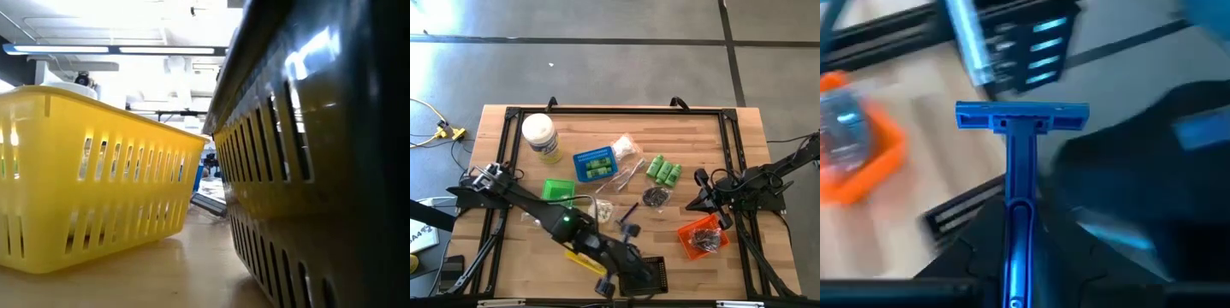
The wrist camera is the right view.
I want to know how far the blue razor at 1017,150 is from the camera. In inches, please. Somewhere near 3.9 inches.
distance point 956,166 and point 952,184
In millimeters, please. ~26 millimeters
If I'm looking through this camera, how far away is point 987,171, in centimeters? Approximately 41.2 centimeters.
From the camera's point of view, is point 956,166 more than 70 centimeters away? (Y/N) N
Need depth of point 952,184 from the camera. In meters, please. Close to 0.399 meters.
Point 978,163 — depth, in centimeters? About 41.8 centimeters.
